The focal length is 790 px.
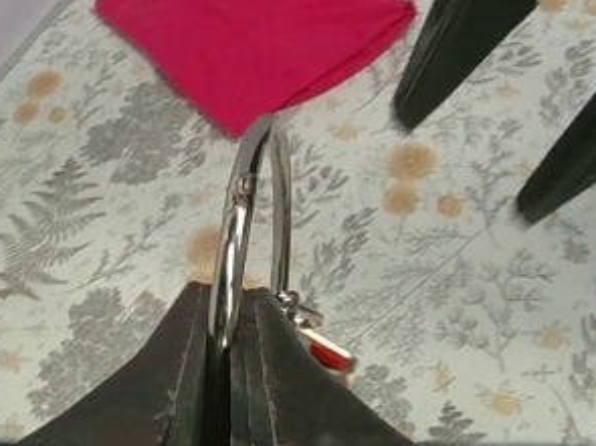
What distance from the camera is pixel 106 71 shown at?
2.642 feet

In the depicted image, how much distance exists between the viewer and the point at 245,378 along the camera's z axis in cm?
9.7

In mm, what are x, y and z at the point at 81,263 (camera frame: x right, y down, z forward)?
(-187, 35, 667)

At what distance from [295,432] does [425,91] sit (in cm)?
13.7

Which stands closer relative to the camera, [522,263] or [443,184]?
[522,263]

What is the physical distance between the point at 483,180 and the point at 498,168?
1.6 cm

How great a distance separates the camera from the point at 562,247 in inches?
23.47

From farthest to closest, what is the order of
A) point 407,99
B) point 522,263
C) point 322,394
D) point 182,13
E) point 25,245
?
point 182,13 → point 25,245 → point 522,263 → point 407,99 → point 322,394

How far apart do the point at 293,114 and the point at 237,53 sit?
3.69 inches

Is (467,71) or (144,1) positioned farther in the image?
(144,1)

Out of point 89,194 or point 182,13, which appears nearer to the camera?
point 89,194

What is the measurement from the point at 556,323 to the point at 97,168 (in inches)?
16.57

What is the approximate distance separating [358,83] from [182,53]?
18.3 cm

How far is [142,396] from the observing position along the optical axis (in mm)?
89

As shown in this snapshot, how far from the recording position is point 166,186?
69.8 cm

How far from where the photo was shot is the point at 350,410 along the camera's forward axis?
3.43 inches

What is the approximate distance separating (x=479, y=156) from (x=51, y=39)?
492 mm

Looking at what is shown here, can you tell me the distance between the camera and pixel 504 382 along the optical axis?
1.786 ft

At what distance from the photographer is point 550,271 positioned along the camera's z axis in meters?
0.586

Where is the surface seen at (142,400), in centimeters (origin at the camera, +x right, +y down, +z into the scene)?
(-1.8, 2.0, 8.8)

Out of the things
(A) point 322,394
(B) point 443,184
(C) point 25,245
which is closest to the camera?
(A) point 322,394

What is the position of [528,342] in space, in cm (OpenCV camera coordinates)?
(15.8, 8.2, 55.8)

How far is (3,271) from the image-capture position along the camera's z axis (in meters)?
0.678
